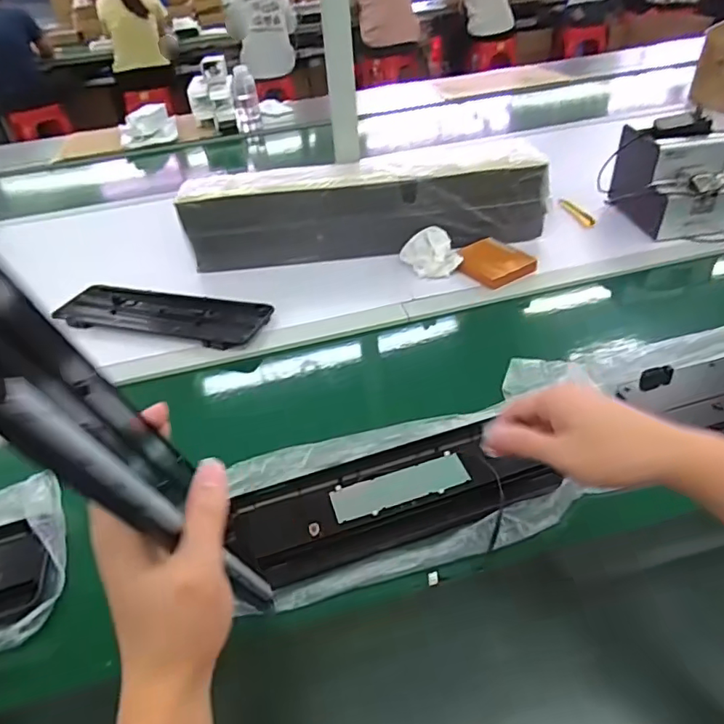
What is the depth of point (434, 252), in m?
0.836
